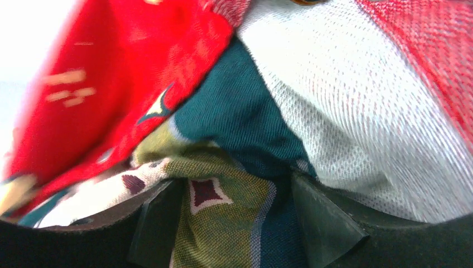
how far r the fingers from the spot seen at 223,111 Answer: 51mm
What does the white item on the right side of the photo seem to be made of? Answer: It seems to be made of woven or knitted fabric.
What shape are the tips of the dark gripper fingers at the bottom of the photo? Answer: They are narrow with blunt, rounded ends.
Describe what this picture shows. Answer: A close-up view shows a jumble of red, white, dark teal and olive patterned fabrics, with the dark fingers of a gripper at the bottom edge.
